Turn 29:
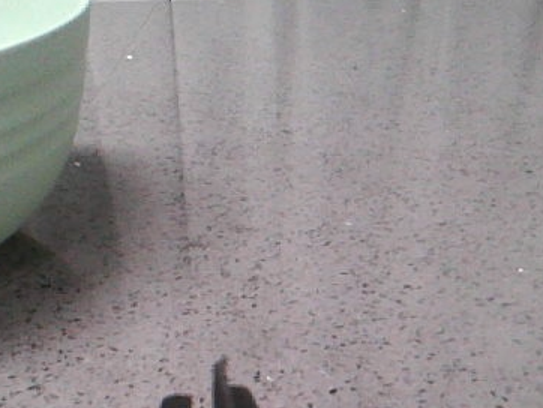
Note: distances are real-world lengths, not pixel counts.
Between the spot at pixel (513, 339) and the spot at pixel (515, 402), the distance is 3.2 centimeters.
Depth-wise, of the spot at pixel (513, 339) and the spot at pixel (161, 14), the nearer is the spot at pixel (513, 339).
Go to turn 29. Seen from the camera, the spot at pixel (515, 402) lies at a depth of 22.4 centimeters.
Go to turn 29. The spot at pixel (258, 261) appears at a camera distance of 29.5 centimeters.
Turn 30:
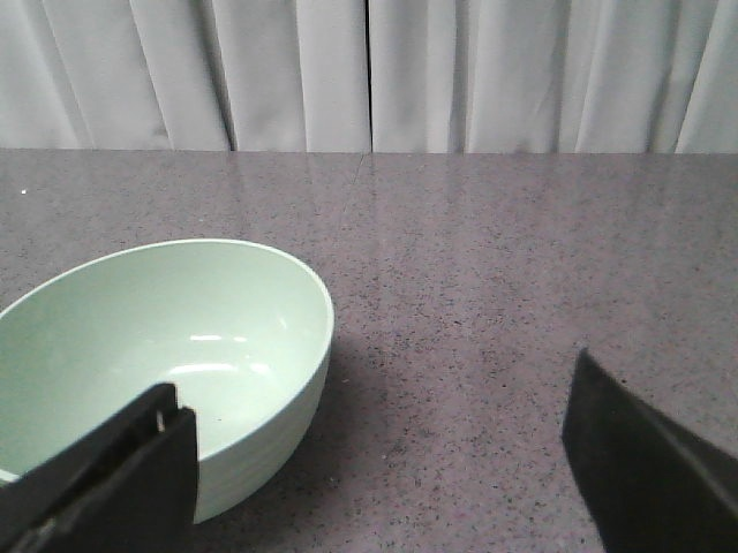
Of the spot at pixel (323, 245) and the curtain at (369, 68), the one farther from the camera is the curtain at (369, 68).
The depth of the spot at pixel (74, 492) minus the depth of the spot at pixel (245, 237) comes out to -52.1 centimeters.
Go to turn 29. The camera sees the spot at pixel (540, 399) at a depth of 22.6 centimeters.
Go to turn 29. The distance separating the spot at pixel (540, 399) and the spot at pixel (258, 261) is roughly 11.4 centimeters.
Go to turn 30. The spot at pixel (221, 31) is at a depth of 70.4 centimeters.
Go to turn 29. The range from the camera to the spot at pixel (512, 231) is 31.8 centimeters.
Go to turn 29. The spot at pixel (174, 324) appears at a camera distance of 25.6 centimeters.
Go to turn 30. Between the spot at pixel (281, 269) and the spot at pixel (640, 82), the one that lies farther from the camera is the spot at pixel (640, 82).
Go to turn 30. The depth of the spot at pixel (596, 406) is 10.0 centimeters.
